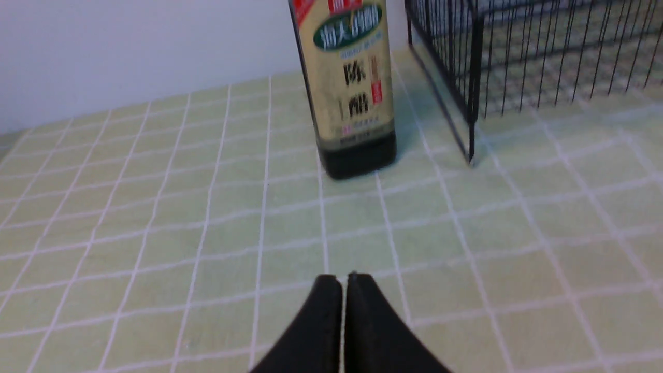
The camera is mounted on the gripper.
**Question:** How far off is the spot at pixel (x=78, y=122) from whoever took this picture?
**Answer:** 54.9 centimetres

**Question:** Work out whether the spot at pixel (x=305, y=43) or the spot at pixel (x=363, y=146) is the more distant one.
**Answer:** the spot at pixel (x=363, y=146)

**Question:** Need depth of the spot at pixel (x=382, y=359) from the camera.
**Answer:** 7.7 centimetres

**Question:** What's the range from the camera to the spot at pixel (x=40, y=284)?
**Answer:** 35.2 centimetres

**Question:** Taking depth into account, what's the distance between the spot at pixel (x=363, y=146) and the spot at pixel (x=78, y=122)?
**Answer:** 36.2 centimetres

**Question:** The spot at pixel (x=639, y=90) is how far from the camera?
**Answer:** 44.4 centimetres

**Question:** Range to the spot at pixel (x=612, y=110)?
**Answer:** 42.7 centimetres

